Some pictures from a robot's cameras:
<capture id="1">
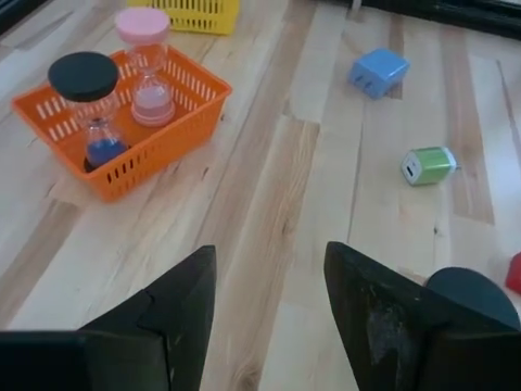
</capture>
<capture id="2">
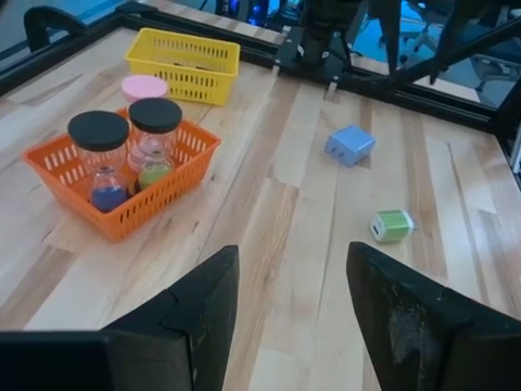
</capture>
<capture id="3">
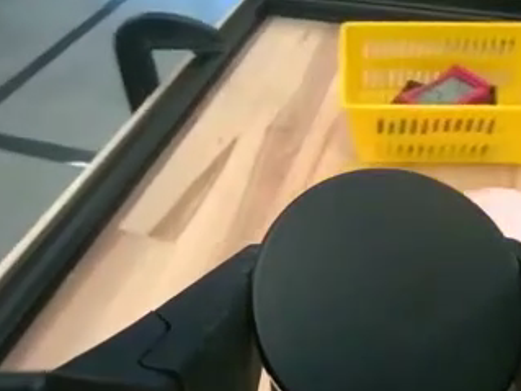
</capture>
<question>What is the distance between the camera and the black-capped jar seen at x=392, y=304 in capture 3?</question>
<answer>8cm</answer>
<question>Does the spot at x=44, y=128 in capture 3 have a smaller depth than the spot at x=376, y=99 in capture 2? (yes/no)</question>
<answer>no</answer>
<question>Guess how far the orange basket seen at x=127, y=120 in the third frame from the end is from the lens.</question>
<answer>35cm</answer>
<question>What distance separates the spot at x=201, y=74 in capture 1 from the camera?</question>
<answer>33cm</answer>
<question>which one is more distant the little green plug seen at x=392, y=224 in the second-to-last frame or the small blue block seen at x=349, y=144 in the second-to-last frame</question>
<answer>the small blue block</answer>
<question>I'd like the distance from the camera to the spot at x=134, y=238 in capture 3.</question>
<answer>34cm</answer>
